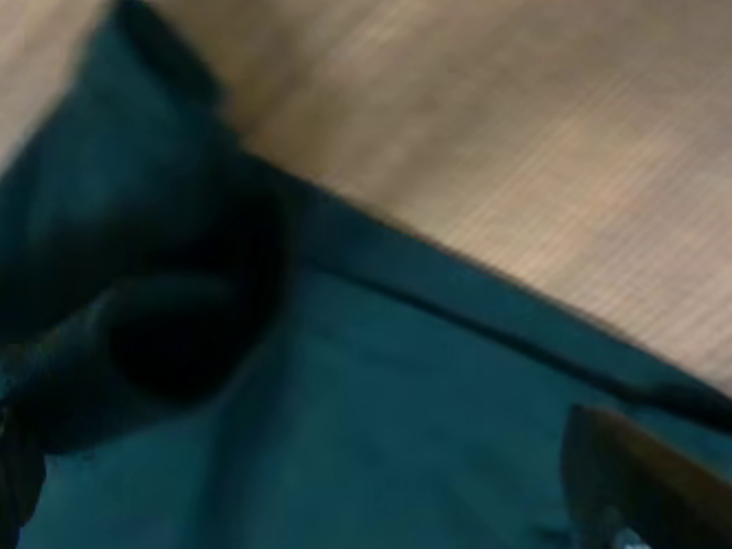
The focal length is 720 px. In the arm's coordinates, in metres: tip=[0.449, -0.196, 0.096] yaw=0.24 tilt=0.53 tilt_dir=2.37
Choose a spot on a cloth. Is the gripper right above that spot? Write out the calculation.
Cloth: at (362, 459)
Where the gripper would land: (416, 308)
Error right in the image ≈ -0.016 m
Error up in the image ≈ -0.043 m
Image right, in the arm's axes = (cos(yaw), sin(yaw)) = (cos(0.24), sin(0.24)) = (0.971, 0.238)
Image up, in the arm's axes = (-sin(yaw), cos(yaw)) = (-0.238, 0.971)
Move = error right * image right + error up * image up = -0.016 * (0.971, 0.238) + (-0.043) * (-0.238, 0.971) = (-0.005, -0.046) m
Target = tip + move = (0.449, -0.196) + (-0.005, -0.046) = (0.444, -0.242) m
Distance to move = sqrt((-0.005)^2 + (-0.046)^2) = 0.046 m
Lined up (within 0.02 m)? 0.046 >= 0.02, so no
